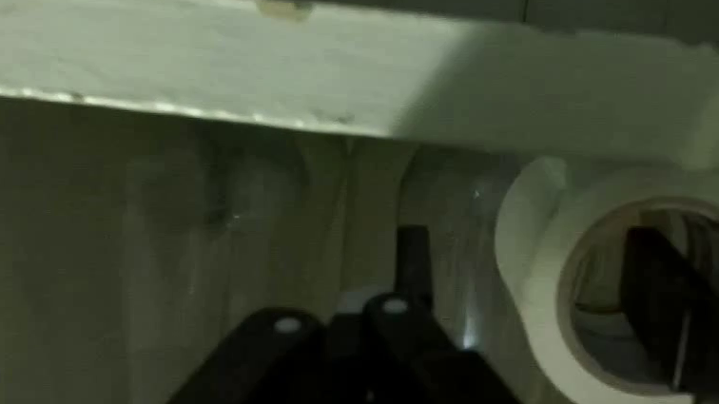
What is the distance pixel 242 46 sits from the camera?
0.115 m

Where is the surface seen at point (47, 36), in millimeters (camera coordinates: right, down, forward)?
(-52, -27, 118)

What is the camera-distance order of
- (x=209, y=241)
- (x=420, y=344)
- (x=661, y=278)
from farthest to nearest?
1. (x=209, y=241)
2. (x=661, y=278)
3. (x=420, y=344)

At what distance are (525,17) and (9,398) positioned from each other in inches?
12.21

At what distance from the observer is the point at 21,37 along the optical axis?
0.119 metres

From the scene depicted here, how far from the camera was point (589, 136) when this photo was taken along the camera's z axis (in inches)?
4.52

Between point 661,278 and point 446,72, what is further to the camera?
point 661,278

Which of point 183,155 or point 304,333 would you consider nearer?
point 304,333

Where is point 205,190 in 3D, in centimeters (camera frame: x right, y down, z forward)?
(-5.0, -0.4, 23.2)

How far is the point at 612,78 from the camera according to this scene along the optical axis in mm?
112

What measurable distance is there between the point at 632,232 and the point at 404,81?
3.04 inches

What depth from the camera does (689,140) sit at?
0.114 m

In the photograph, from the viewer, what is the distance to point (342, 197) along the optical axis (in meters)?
0.333

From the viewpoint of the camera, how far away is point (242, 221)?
234 mm

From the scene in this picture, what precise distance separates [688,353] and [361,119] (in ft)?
0.252

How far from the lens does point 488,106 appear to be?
0.376 ft

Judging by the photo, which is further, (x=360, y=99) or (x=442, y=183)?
(x=442, y=183)

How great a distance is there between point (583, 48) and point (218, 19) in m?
0.059

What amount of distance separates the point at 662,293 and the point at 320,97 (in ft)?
0.267

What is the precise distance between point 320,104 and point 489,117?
0.028m

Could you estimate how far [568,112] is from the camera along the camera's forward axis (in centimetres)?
11.4

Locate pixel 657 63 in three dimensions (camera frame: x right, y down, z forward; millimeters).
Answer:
(48, -23, 110)

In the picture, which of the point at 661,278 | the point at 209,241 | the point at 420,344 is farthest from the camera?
the point at 209,241
